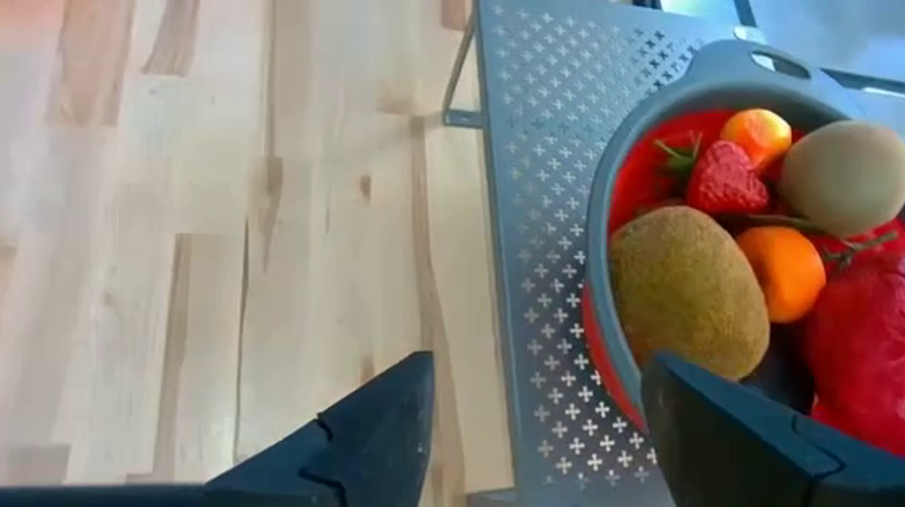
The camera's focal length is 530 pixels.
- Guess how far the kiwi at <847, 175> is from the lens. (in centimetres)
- Looks like 21.6cm.
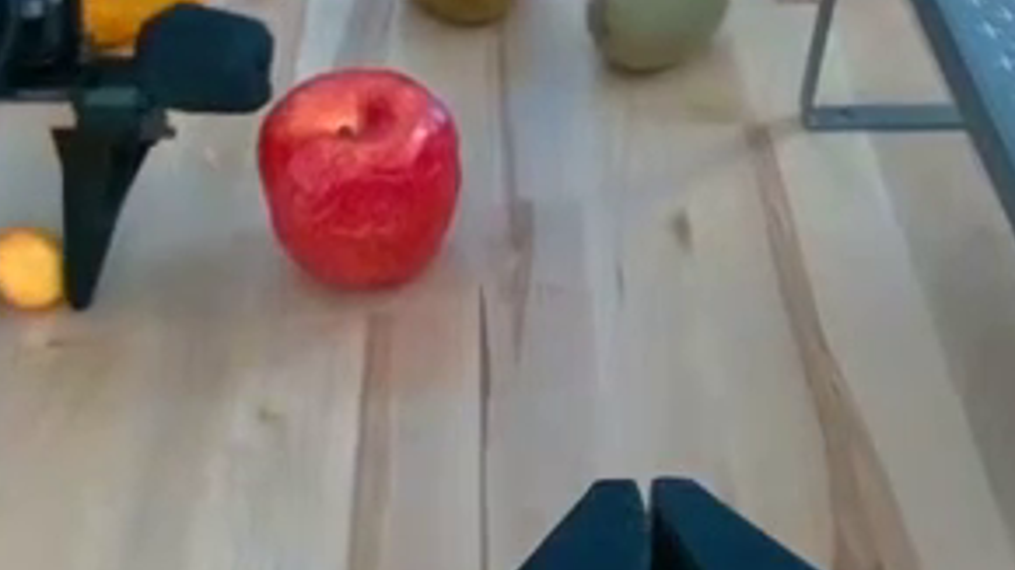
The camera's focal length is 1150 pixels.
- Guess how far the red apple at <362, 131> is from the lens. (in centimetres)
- Looks like 40.7cm.
